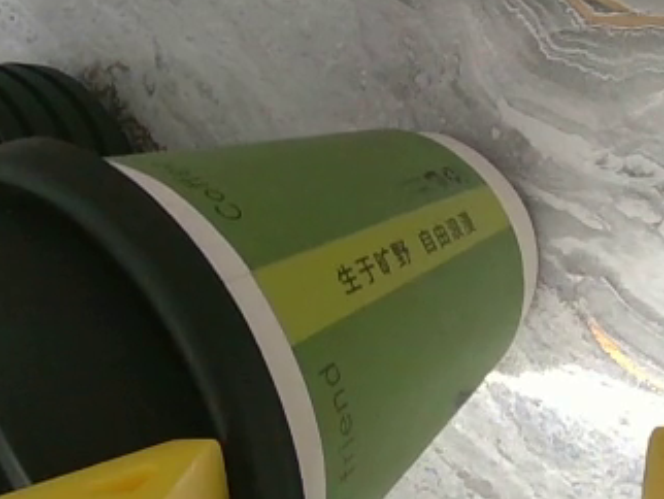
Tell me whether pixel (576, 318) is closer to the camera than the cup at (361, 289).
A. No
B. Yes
A.
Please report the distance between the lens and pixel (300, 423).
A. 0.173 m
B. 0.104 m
B.
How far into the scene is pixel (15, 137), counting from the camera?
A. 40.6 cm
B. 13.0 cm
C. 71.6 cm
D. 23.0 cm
D.
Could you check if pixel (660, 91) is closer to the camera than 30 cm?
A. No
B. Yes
B.
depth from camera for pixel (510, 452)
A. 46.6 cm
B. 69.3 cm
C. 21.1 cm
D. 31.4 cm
C.
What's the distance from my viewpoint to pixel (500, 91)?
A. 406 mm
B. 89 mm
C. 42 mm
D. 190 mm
D.
